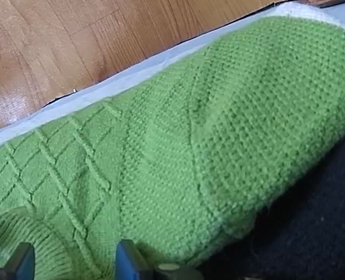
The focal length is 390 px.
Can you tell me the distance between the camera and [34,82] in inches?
22.21

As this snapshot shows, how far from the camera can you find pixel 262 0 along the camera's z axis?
445 mm

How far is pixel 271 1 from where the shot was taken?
44.0 centimetres

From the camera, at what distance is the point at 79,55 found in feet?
1.75

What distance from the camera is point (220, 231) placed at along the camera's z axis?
111 mm
